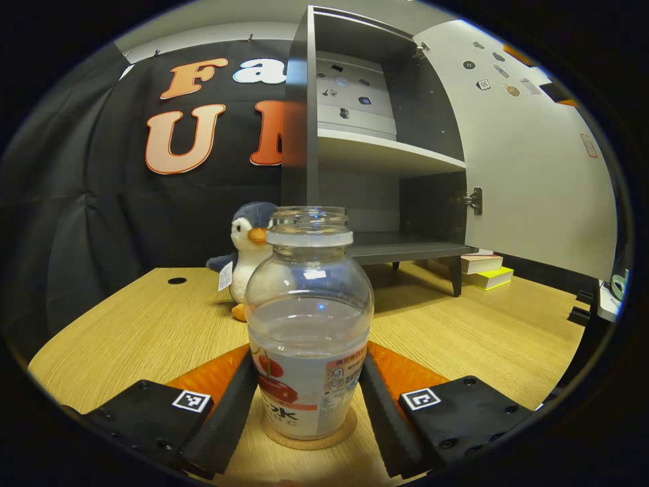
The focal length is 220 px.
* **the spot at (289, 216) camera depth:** 9.1 centimeters
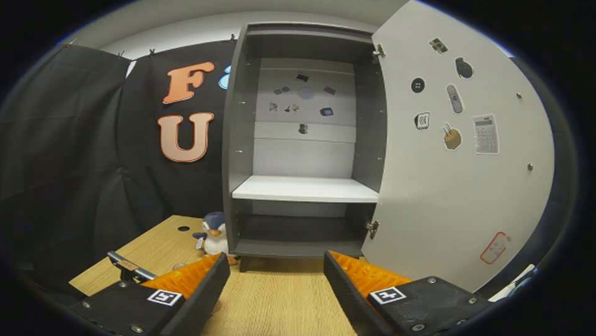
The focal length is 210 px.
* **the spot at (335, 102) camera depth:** 74.3 centimeters
